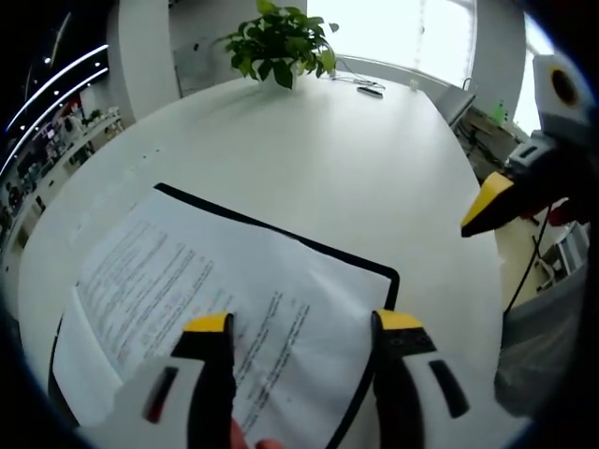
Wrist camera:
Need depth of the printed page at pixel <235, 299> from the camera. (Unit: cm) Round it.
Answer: 13 centimetres
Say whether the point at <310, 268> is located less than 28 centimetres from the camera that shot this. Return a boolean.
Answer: true
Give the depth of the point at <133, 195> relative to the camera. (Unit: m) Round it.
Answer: 0.22 metres
